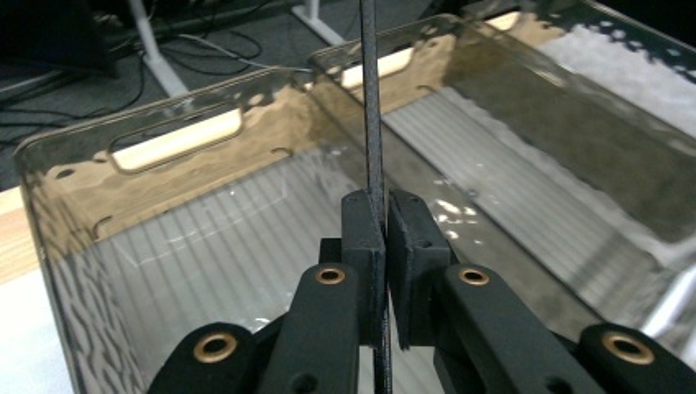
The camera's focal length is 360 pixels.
i need the depth for pixel x=601, y=71
Use m.
Answer:
0.390 meters
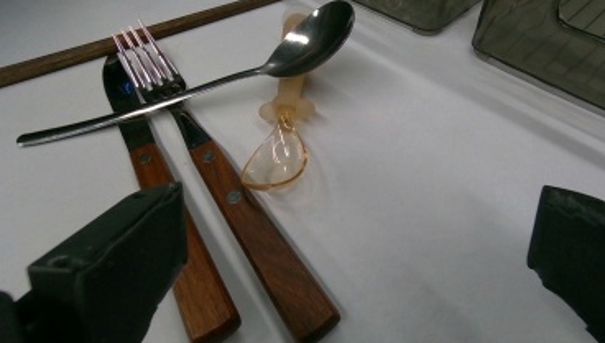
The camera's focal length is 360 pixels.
i need the depth for the fork at pixel x=211, y=168
Use m.
Answer:
0.156 meters
